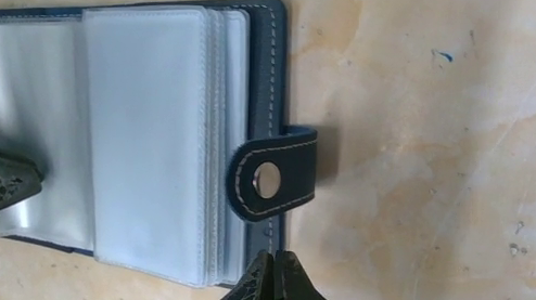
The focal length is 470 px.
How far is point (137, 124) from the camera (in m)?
0.17
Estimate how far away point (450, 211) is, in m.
0.14
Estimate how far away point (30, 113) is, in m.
0.20
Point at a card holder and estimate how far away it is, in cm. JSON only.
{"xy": [204, 261], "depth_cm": 16.5}
